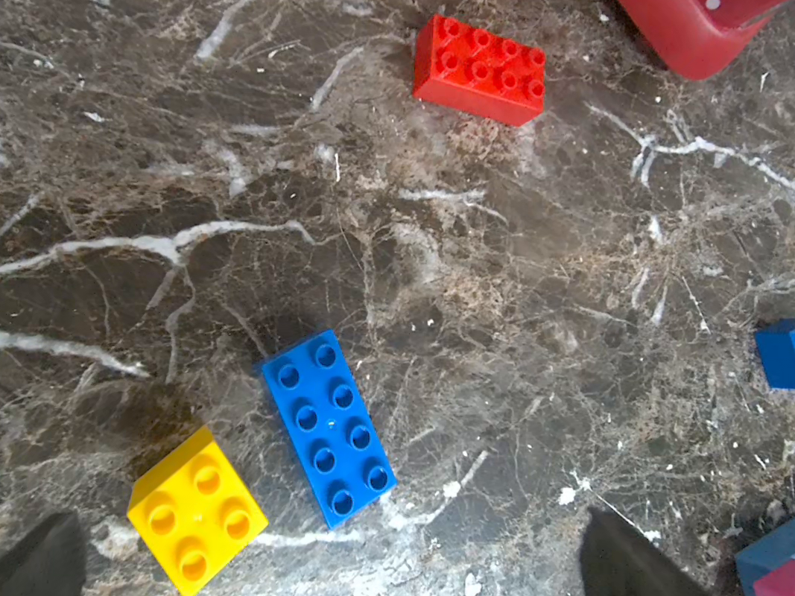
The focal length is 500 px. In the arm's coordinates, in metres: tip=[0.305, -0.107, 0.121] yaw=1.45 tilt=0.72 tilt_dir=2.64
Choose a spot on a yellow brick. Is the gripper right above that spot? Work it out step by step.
Yellow brick: at (197, 513)
Spot straight below the gripper: (244, 449)
Gap right in the picture ≈ -0.020 m
Gap up in the picture ≈ -0.011 m
Picture right, in the arm's axes = (cos(yaw), sin(yaw)) = (cos(1.45), sin(1.45)) = (0.121, 0.993)
Picture up, in the arm's axes = (-sin(yaw), cos(yaw)) = (-0.993, 0.121)
Move = gap right * picture right + gap up * picture up = -0.020 * (0.121, 0.993) + (-0.011) * (-0.993, 0.121) = (0.009, -0.021) m
Target = tip + move = (0.305, -0.107) + (0.009, -0.021) = (0.314, -0.128) m
Distance to move = sqrt(0.009^2 + (-0.021)^2) = 0.023 m
Lined up (within 0.02 m)? 0.023 >= 0.02, so no
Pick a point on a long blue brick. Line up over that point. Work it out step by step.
Long blue brick: at (328, 426)
Spot straight below the gripper: (244, 449)
Gap right in the picture ≈ 0.028 m
Gap up in the picture ≈ 0.008 m
Picture right, in the arm's axes = (cos(yaw), sin(yaw)) = (cos(1.45), sin(1.45)) = (0.121, 0.993)
Picture up, in the arm's axes = (-sin(yaw), cos(yaw)) = (-0.993, 0.121)
Move = gap right * picture right + gap up * picture up = 0.028 * (0.121, 0.993) + 0.008 * (-0.993, 0.121) = (-0.005, 0.029) m
Target = tip + move = (0.305, -0.107) + (-0.005, 0.029) = (0.300, -0.078) m
Distance to move = sqrt((-0.005)^2 + 0.029^2) = 0.029 m
Lined up before moving (within 0.02 m)? 0.029 >= 0.02, so no
